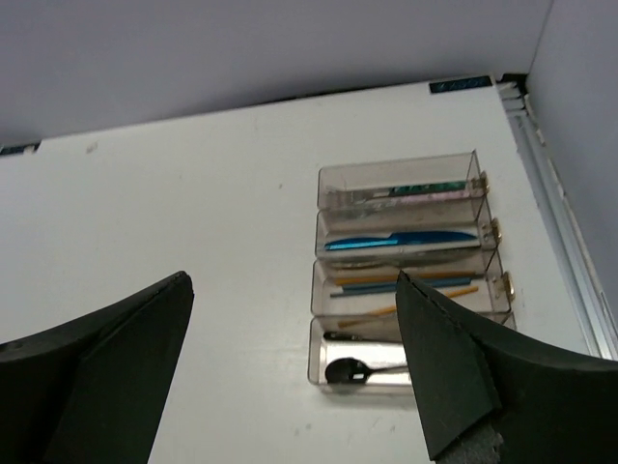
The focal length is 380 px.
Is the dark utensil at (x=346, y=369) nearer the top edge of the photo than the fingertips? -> no
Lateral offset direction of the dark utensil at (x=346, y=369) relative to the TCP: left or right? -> right
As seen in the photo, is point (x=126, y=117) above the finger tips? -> yes
